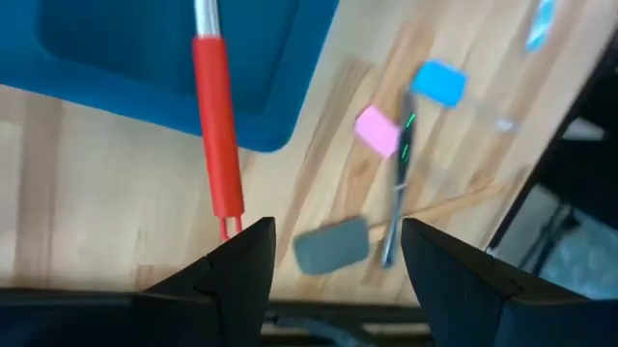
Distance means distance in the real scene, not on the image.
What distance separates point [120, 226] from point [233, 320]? Approx. 264 millimetres
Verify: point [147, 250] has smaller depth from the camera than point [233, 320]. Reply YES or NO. NO
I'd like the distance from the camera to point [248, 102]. Approx. 271 millimetres
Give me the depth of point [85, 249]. Approx. 278 millimetres
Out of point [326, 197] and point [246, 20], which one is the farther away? Point [326, 197]
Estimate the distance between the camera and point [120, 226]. Approx. 280 millimetres
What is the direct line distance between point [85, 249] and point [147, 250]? Approx. 50 millimetres
